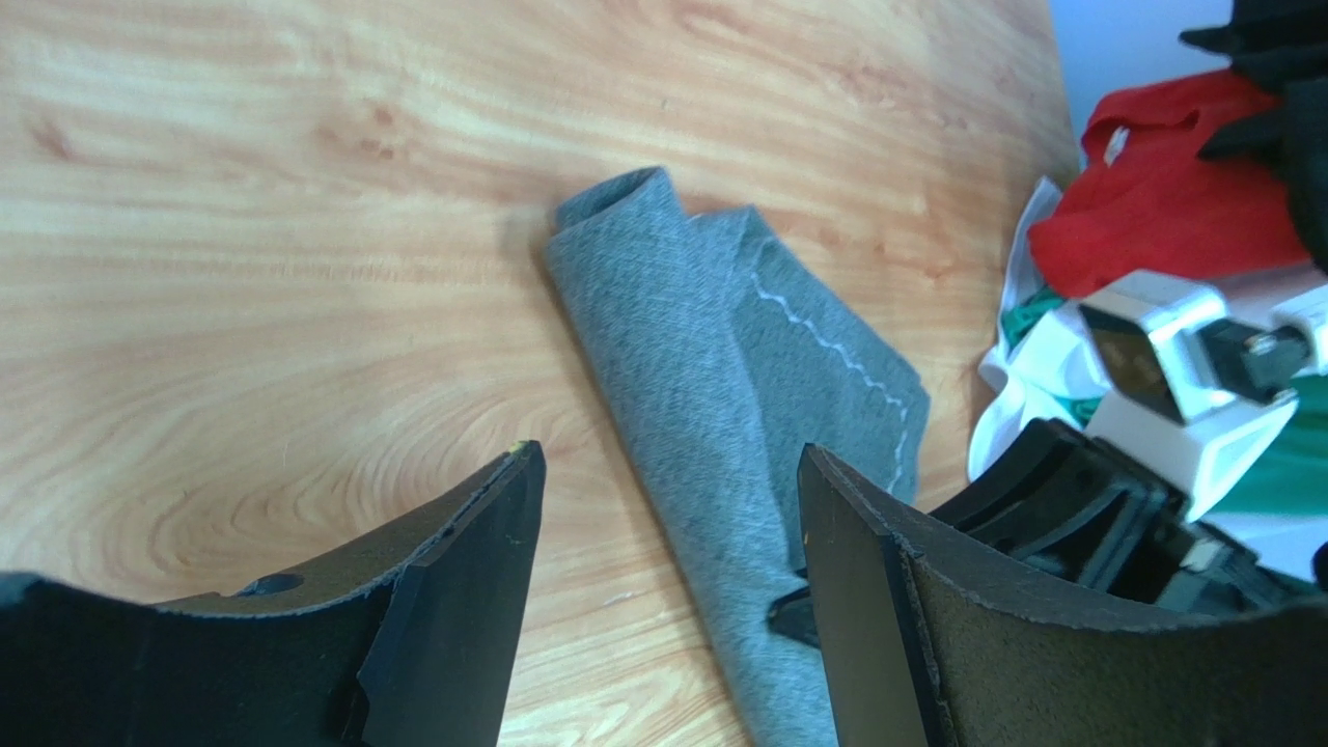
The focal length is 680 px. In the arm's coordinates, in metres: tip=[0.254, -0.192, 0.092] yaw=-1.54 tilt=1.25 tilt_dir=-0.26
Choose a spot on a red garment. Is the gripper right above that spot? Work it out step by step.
Red garment: at (1169, 202)
Going straight down, the gripper lands at: (498, 493)
Gap right in the picture ≈ 0.398 m
Gap up in the picture ≈ 0.207 m
Picture right, in the arm's axes = (cos(yaw), sin(yaw)) = (cos(-1.54), sin(-1.54)) = (0.031, -1.000)
Picture up, in the arm's axes = (-sin(yaw), cos(yaw)) = (1.000, 0.031)
Move = gap right × picture right + gap up × picture up = 0.398 × (0.031, -1.000) + 0.207 × (1.000, 0.031) = (0.219, -0.392) m
New position = tip + move = (0.254, -0.192) + (0.219, -0.392) = (0.473, -0.584) m
Length of the move = √(0.219² + (-0.392)²) = 0.449 m
Lined up (within 0.02 m)? 0.449 ≥ 0.02, so no
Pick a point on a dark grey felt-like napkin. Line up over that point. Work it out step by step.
Dark grey felt-like napkin: at (686, 359)
Going straight down, the gripper lands at: (498, 493)
Gap right in the picture ≈ 0.044 m
Gap up in the picture ≈ 0.045 m
Picture right, in the arm's axes = (cos(yaw), sin(yaw)) = (cos(-1.54), sin(-1.54)) = (0.031, -1.000)
Picture up, in the arm's axes = (-sin(yaw), cos(yaw)) = (1.000, 0.031)
Move = gap right × picture right + gap up × picture up = 0.044 × (0.031, -1.000) + 0.045 × (1.000, 0.031) = (0.046, -0.043) m
New position = tip + move = (0.254, -0.192) + (0.046, -0.043) = (0.300, -0.235) m
Length of the move = √(0.046² + (-0.043)²) = 0.063 m
Lined up already (within 0.02 m)? 0.063 ≥ 0.02, so no
